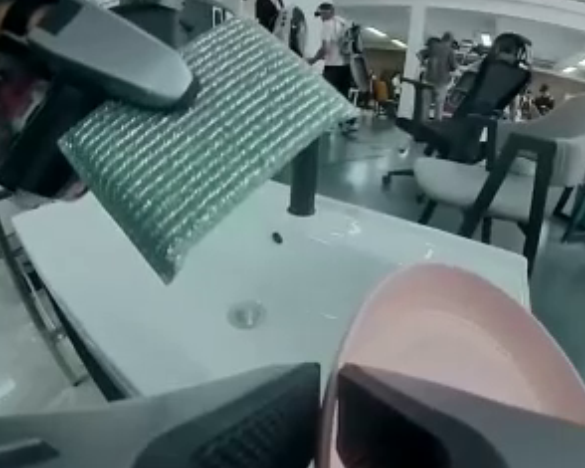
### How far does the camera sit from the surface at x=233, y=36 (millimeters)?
134 millimeters.

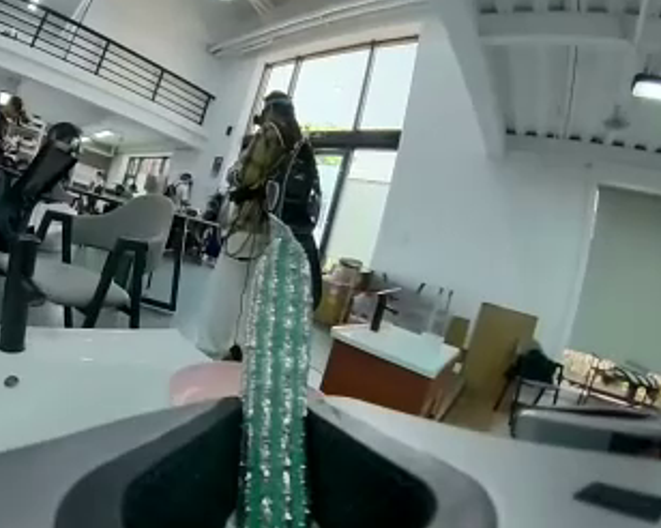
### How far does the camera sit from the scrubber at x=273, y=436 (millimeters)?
92 millimeters.

